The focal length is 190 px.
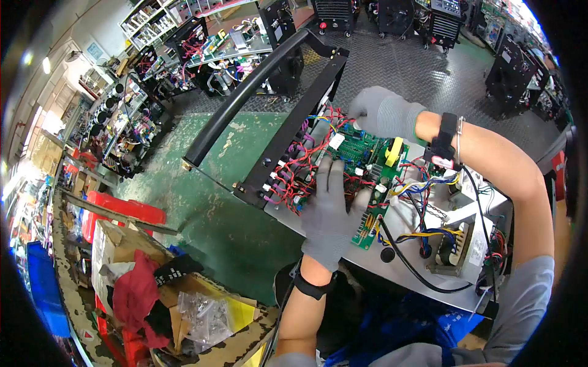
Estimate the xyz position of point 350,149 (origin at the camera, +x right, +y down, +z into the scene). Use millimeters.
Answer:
(127, -56, 386)

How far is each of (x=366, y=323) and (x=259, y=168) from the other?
0.46 metres

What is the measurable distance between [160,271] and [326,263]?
1.532ft

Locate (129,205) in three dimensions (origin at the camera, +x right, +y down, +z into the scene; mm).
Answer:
(-949, 176, 800)

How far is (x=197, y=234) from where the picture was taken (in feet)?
2.84

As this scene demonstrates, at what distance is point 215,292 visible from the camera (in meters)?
0.39

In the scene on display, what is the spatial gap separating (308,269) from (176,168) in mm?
1163

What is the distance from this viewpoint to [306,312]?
9.63 inches

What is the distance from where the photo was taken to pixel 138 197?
112.0 centimetres

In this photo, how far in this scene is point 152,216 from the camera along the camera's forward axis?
2.911 ft

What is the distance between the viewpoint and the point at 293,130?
0.757 ft

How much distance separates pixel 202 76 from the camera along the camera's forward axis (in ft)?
3.33

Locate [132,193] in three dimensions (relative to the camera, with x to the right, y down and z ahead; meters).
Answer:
(-1.339, 0.151, 1.175)

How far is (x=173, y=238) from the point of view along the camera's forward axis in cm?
90.0

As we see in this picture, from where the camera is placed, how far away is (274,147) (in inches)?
9.00
